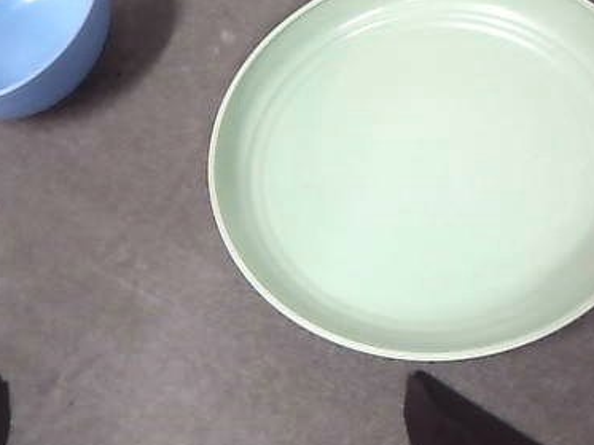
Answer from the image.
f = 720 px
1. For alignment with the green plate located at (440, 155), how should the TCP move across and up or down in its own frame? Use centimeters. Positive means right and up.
(+11, -2)
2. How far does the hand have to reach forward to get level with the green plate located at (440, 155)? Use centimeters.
23
